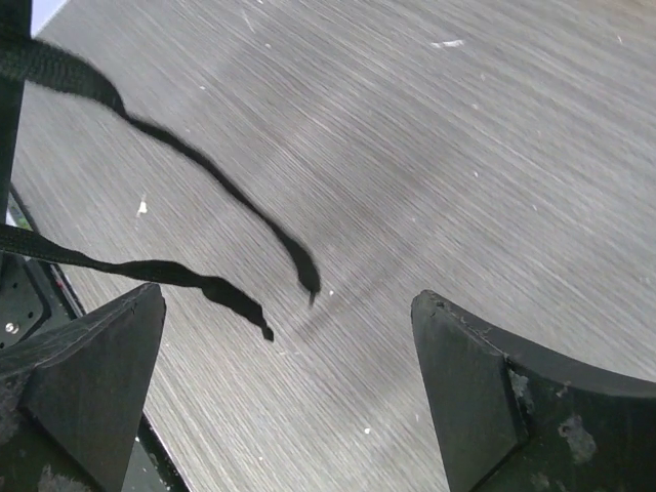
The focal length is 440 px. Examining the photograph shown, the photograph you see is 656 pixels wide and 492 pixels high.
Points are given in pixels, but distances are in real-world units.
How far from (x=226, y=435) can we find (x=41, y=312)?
21.3 centimetres

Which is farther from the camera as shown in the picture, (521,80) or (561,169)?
(521,80)

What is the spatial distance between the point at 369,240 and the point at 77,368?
0.254 m

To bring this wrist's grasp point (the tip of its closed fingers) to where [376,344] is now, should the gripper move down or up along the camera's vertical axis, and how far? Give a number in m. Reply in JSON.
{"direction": "down", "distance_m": 0.050}

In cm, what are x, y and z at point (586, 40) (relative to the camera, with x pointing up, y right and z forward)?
(14.5, 18.2, 32.5)

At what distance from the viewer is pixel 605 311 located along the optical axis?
274 mm

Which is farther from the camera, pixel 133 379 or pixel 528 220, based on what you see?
pixel 528 220

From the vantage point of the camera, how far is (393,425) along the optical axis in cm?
28.7

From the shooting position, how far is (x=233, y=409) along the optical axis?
318mm

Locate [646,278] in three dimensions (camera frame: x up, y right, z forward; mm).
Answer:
(-19, 187, 273)

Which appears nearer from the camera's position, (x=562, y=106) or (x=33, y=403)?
(x=33, y=403)

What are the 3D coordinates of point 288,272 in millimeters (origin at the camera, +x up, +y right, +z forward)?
(-20, -31, 337)

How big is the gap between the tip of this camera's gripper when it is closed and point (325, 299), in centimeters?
17.5

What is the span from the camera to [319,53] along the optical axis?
387 millimetres

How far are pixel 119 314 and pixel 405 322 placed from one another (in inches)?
8.73

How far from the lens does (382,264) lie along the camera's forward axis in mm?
319

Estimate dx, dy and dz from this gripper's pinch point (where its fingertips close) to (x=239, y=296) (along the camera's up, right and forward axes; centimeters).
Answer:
(-2.2, -5.5, 19.3)

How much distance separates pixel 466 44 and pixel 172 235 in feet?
0.931

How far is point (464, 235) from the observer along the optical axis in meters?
0.309

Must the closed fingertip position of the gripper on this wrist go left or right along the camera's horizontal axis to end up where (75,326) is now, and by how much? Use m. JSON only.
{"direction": "left", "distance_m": 0.045}

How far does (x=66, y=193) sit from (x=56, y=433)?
41.8cm

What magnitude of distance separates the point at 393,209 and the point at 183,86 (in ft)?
0.806

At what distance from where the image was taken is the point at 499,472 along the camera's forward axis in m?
0.090

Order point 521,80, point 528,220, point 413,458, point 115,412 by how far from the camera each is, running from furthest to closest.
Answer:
point 521,80
point 528,220
point 413,458
point 115,412

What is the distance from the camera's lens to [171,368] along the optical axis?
34.1 centimetres

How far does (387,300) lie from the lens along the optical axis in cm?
31.0

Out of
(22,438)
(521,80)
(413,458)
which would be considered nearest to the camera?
(22,438)
